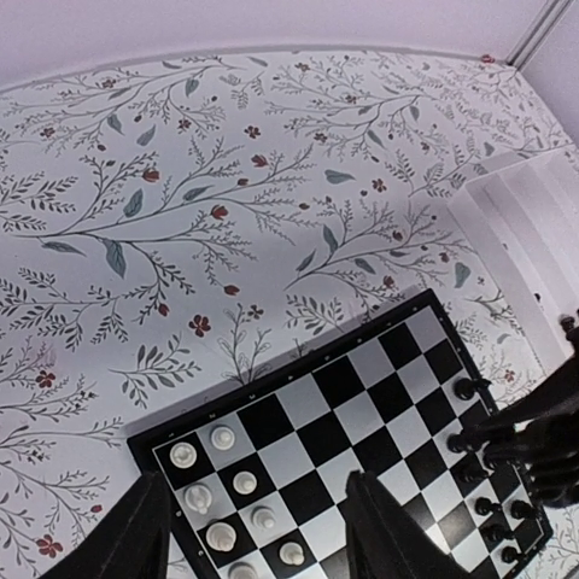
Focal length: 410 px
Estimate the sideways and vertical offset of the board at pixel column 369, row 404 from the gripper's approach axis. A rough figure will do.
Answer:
Right: 8 cm / down: 12 cm.
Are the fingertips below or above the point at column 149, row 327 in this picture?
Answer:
Below.
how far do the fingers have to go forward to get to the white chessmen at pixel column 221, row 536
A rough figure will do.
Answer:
8 cm.
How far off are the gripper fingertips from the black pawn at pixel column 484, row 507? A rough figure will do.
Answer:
29 cm.
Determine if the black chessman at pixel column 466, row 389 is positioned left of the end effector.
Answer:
No.
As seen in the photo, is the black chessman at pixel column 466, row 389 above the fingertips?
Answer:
Yes.
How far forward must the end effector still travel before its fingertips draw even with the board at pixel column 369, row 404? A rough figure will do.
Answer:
17 cm.
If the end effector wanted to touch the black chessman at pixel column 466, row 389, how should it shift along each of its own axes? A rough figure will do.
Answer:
Right: 18 cm / down: 13 cm / forward: 18 cm.
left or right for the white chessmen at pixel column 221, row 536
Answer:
Left.
